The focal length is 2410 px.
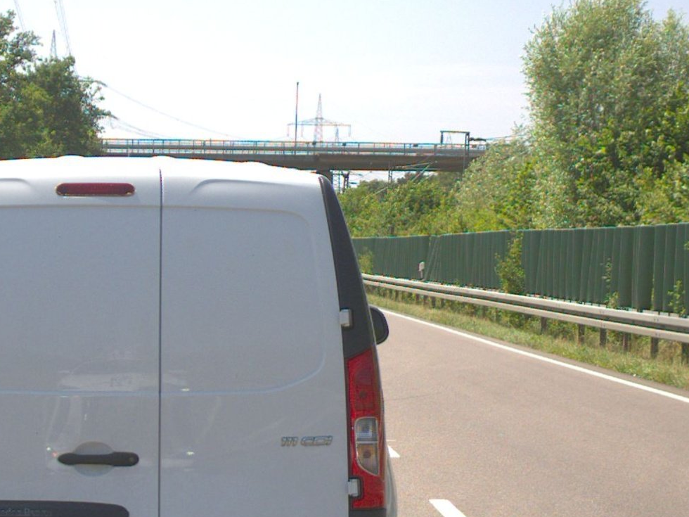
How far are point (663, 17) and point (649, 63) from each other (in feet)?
6.94

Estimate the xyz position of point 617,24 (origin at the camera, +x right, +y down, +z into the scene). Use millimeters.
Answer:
(6035, -5134, 53776)

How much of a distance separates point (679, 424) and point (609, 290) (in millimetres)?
17929

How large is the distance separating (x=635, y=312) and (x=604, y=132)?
1811cm

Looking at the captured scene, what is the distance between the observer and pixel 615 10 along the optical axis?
177 ft

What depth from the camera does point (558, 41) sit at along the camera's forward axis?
54091 millimetres

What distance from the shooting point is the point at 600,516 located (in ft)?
45.6

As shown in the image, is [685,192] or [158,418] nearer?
[158,418]

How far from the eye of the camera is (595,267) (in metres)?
40.1

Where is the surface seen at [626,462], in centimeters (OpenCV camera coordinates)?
(203, 146, 1743)

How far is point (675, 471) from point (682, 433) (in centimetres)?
368

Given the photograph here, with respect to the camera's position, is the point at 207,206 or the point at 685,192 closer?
the point at 207,206

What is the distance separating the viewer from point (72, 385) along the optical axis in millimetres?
7036

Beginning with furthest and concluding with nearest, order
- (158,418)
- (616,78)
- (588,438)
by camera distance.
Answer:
1. (616,78)
2. (588,438)
3. (158,418)

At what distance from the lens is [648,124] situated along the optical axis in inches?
2041

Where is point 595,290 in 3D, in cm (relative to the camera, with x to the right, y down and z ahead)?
(415, 53, 4023)

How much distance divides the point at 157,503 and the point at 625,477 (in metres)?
9.54

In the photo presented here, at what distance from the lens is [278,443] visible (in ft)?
23.2

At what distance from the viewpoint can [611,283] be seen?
3877 cm

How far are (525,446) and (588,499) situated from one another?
396cm

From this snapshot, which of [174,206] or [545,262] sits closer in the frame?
[174,206]

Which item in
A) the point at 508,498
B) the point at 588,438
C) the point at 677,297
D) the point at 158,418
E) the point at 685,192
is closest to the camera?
the point at 158,418

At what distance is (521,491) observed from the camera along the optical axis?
15.2 metres
